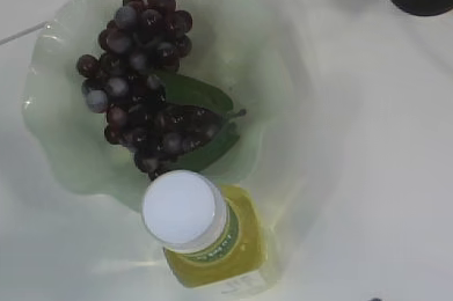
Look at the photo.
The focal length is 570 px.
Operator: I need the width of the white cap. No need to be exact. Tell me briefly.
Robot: Roughly 0.04 meters.
